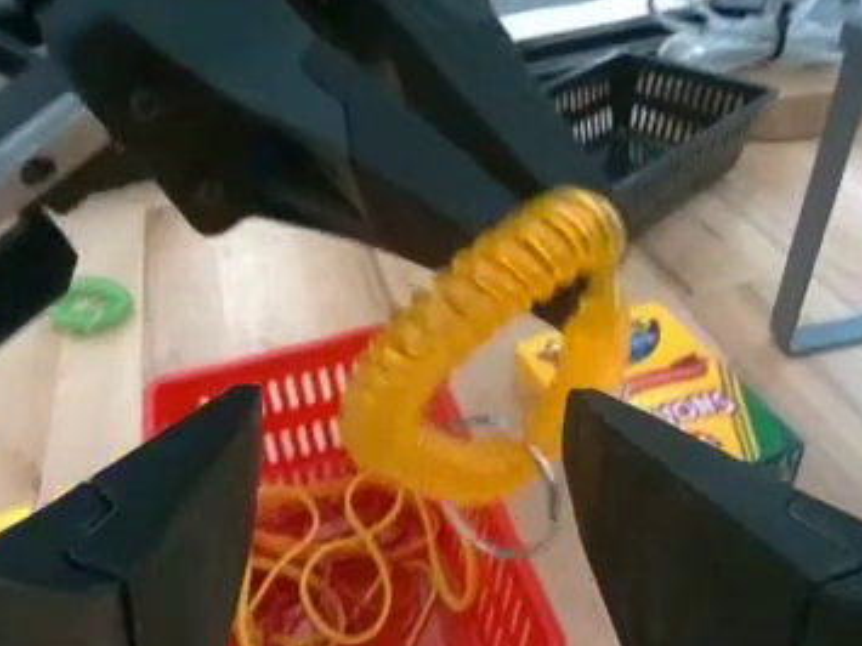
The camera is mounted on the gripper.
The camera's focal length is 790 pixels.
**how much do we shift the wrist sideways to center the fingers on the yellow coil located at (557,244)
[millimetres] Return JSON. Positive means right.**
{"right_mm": 14}

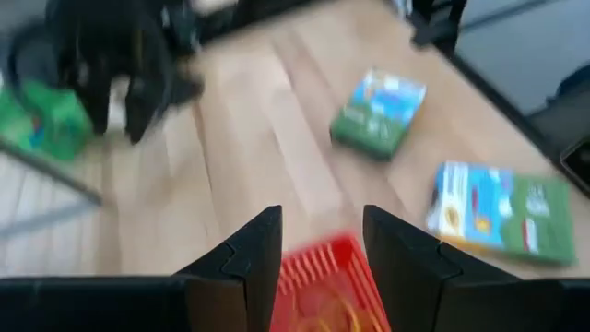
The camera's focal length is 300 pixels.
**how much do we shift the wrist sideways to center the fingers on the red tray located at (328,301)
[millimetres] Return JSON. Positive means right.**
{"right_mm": 17}

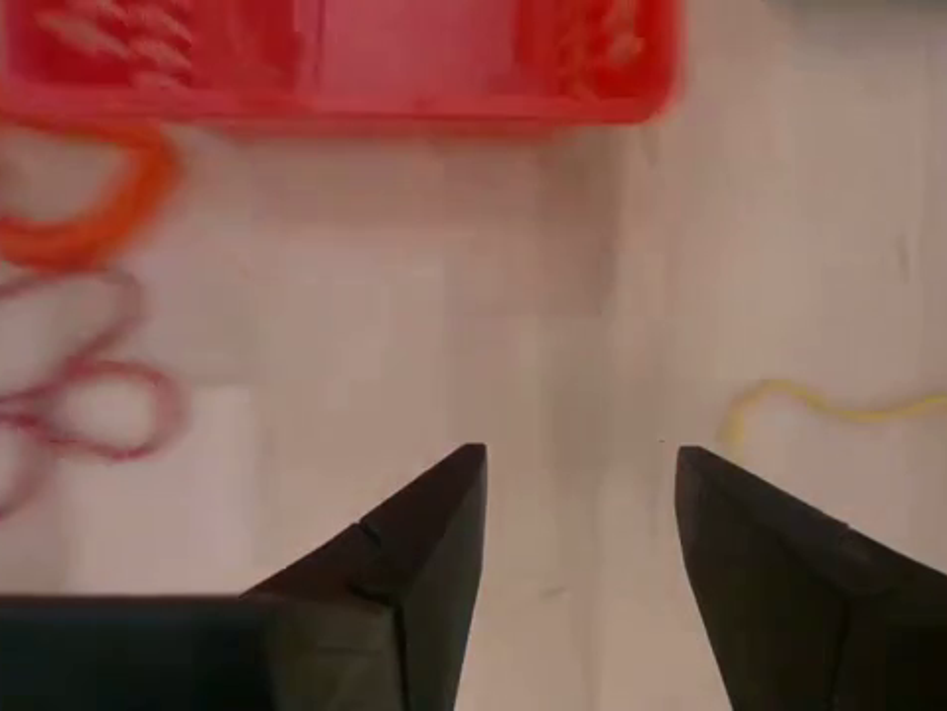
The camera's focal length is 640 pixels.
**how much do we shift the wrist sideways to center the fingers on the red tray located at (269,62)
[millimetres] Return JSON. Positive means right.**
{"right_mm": -74}

